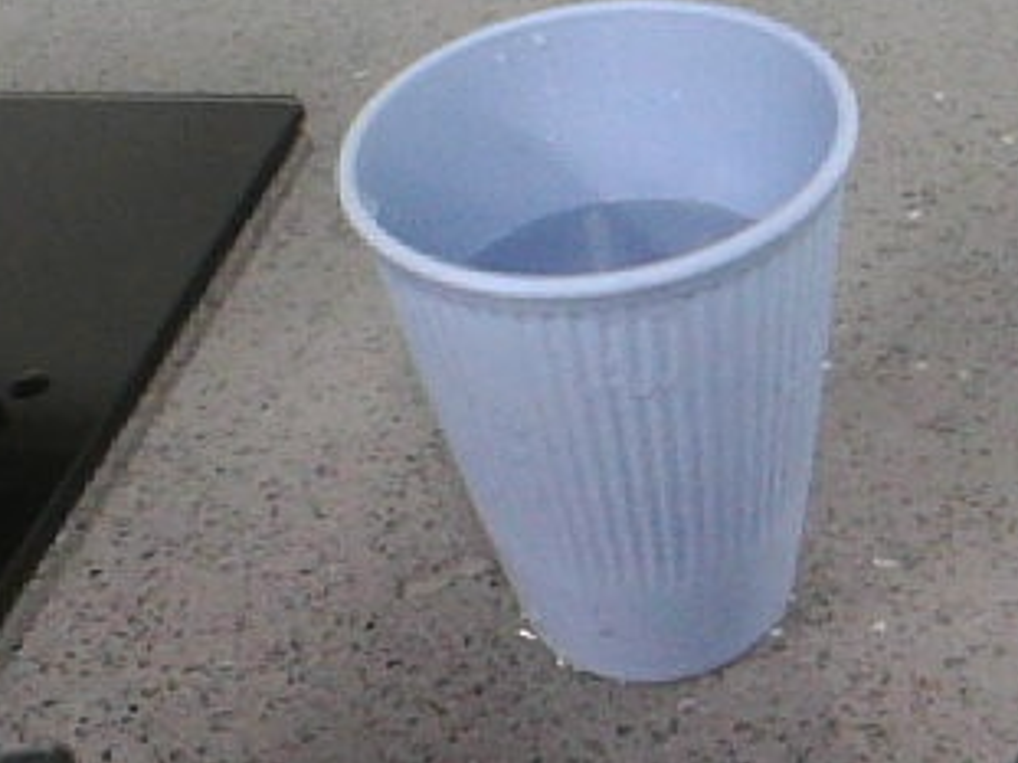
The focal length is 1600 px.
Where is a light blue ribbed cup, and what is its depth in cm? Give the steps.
Location: (594, 194)
Edge pixels: (535, 627), (617, 1)
Span in pixels = √((617 - 535)² + (627 - 1)²) = 631 px
Actual span ≈ 11.5 cm
Depth = focal length × actual span / span in pixels = 1600 × 11.5 / 631 = 29.2 cm
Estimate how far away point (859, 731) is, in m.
0.291
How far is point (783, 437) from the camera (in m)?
0.265
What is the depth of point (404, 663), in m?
0.317
